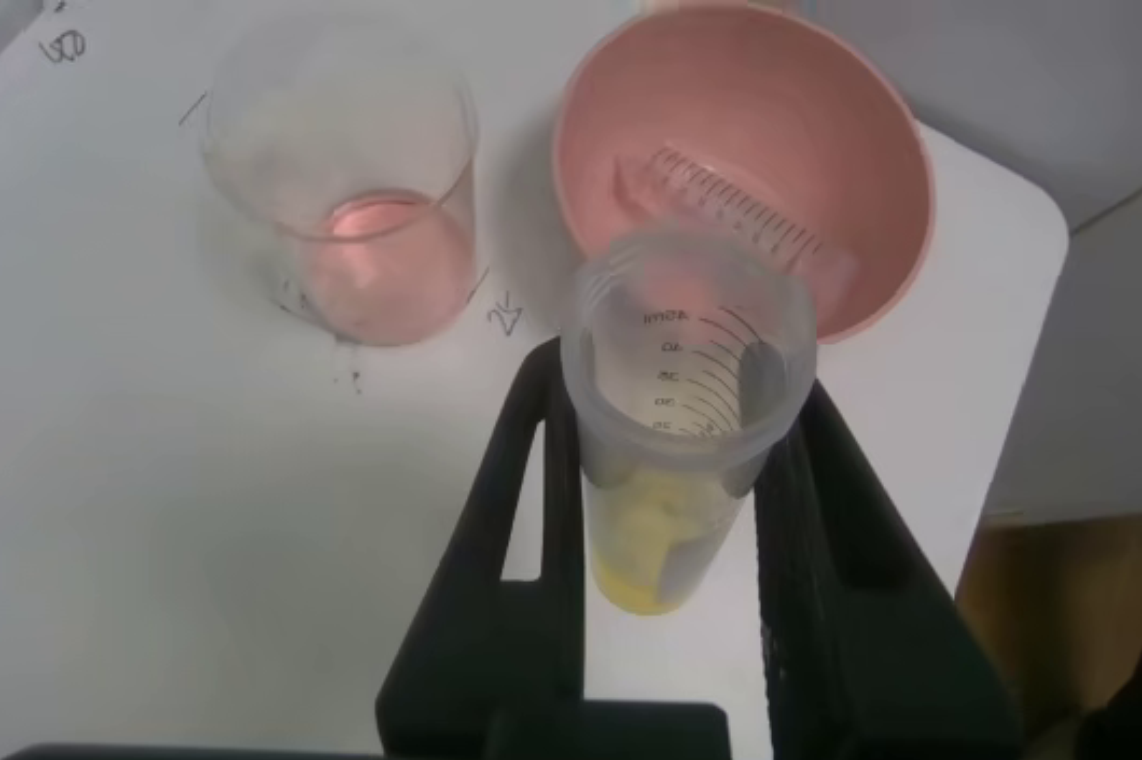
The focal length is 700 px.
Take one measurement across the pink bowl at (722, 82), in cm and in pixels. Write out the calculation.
Real span ≈ 14.9 cm
Edge pixels: (568, 91), (932, 224)
Apparent span = √((932 - 568)² + (224 - 91)²) = 388 px
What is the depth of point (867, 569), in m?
0.081
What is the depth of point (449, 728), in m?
0.066
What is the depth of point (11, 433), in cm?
27.0
